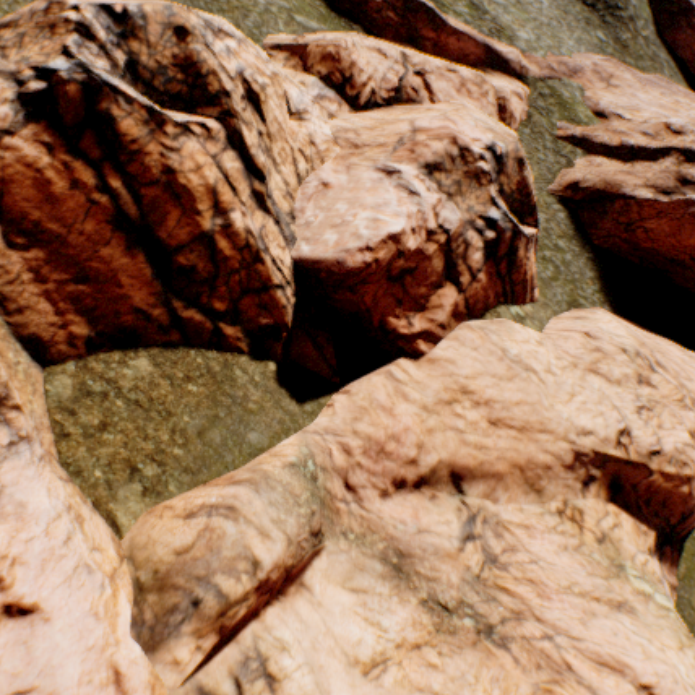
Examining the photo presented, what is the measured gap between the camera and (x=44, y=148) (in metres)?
14.2

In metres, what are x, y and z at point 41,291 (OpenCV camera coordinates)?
(-9.30, -1.71, 14.97)

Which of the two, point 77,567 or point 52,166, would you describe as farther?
point 52,166

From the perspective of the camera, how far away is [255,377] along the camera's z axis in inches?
739

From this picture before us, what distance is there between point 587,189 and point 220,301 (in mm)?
27669

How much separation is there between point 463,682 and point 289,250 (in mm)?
14675

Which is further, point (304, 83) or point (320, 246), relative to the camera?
point (304, 83)

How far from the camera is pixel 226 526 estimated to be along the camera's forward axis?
1428cm

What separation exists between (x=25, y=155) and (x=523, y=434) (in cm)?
1960

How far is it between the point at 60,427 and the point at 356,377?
10.8 metres

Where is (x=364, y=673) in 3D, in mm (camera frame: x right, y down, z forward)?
(354, 8262, 14415)

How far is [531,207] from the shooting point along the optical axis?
27.1m

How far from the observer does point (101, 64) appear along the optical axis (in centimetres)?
1517

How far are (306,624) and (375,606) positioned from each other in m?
2.11

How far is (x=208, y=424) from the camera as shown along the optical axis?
17024 mm

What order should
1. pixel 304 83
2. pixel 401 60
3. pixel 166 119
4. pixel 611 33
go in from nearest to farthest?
1. pixel 166 119
2. pixel 304 83
3. pixel 401 60
4. pixel 611 33

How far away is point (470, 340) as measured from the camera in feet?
73.4

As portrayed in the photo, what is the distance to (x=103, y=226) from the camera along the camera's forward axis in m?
15.4

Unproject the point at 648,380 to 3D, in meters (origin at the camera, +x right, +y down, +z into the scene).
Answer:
(13.52, 1.35, 25.02)

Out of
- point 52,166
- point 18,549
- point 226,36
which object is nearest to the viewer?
point 18,549

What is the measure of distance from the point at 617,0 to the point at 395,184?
55.8 meters

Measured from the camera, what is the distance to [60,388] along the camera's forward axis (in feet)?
51.0

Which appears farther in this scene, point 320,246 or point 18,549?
point 320,246
